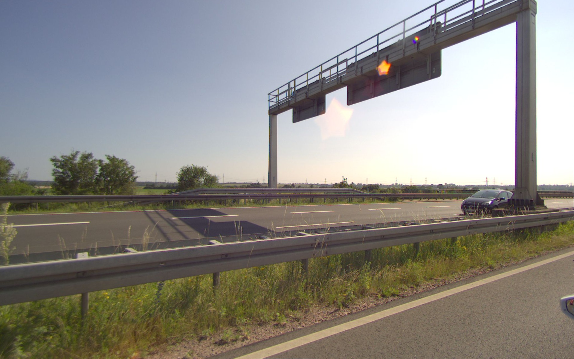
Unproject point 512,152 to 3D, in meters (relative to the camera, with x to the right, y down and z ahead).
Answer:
(6.66, -0.84, 8.76)

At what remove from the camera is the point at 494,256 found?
6.08m

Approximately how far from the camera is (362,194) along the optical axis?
2471 centimetres

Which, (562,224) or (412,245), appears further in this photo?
(562,224)

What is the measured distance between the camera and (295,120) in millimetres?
20075

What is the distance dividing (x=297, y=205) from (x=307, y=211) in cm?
292

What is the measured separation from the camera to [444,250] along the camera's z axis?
5690mm

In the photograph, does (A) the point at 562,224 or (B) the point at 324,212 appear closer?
(A) the point at 562,224

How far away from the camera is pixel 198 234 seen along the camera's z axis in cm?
916

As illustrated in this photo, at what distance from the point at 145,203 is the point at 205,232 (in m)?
8.83

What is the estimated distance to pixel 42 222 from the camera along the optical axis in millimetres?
10541

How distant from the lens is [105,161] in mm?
22371

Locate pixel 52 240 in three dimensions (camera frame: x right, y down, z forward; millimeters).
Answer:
(-6185, 1493, 7698)

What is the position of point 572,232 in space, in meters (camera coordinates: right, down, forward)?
(8.25, 1.43, 8.57)

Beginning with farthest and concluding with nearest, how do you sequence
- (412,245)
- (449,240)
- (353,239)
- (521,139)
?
(521,139) > (449,240) > (412,245) > (353,239)

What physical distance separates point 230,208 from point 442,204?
16.8 m

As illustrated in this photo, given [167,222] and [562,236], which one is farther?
[167,222]

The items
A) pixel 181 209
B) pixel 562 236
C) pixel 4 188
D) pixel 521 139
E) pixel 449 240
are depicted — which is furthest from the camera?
pixel 4 188

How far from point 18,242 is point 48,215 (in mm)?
5637

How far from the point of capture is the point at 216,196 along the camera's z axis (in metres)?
18.0

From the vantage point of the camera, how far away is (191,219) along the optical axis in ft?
38.8

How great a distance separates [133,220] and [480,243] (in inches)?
444

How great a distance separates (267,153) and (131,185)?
9.23m
